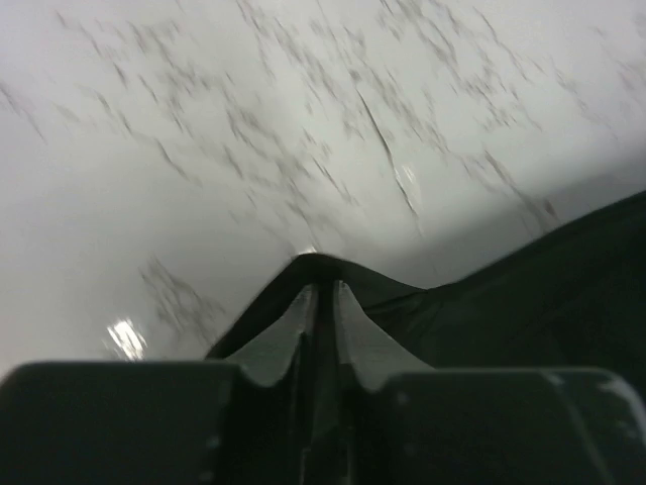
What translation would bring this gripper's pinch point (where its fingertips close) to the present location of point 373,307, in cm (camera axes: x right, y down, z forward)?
(3.0, 2.2, 10.3)

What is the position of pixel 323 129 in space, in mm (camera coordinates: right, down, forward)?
(-3, -68, 233)

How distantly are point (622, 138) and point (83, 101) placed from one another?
389 mm

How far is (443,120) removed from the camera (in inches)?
10.36

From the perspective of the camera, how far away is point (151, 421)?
0.031 metres

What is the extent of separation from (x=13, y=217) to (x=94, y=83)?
74 mm

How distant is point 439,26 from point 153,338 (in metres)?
0.259

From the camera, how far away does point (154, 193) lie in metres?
0.203

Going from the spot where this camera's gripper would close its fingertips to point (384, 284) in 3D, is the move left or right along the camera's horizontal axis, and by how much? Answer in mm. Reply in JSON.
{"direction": "right", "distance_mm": 37}

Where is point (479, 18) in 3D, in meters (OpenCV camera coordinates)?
(0.104, -0.156, 0.270)

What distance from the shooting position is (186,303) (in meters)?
0.210

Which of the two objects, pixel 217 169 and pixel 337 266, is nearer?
pixel 217 169

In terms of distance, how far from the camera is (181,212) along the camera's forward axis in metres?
0.208

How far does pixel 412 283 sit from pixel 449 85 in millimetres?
135

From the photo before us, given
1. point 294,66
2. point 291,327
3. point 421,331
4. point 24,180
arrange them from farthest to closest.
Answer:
point 421,331, point 294,66, point 24,180, point 291,327

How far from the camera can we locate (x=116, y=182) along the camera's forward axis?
0.196 m

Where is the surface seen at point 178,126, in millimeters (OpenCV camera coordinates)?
(-78, -61, 205)

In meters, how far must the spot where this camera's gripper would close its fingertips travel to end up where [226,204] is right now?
0.094

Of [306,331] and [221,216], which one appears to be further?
[221,216]

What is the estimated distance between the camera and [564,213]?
0.305m

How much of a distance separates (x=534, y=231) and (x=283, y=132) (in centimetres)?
20.1

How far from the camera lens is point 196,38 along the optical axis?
207 millimetres

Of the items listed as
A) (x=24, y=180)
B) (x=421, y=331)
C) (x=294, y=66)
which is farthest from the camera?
(x=421, y=331)

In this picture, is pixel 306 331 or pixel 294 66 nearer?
pixel 306 331

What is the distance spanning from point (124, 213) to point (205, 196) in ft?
0.133

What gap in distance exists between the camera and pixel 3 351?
182 mm

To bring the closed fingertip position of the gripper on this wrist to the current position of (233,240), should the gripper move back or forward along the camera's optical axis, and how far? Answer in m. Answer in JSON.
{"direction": "forward", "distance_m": 0.068}
